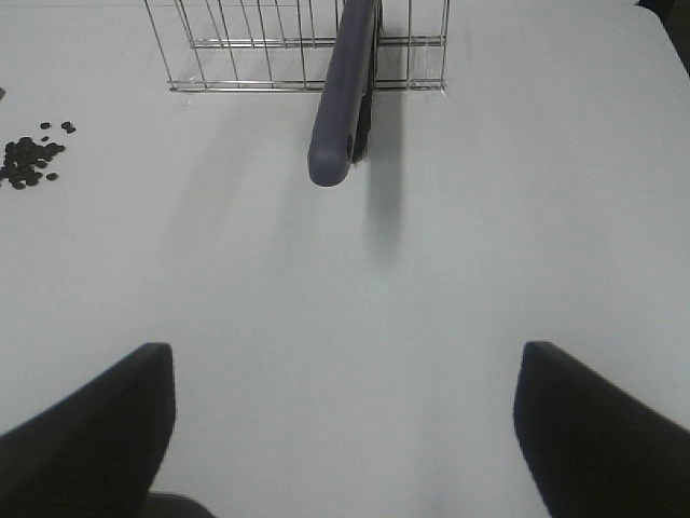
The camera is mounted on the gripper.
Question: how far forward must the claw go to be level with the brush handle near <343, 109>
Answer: 11.0 in from the fingertips.

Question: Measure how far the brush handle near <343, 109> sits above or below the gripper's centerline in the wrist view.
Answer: Estimate: 0.9 in up.

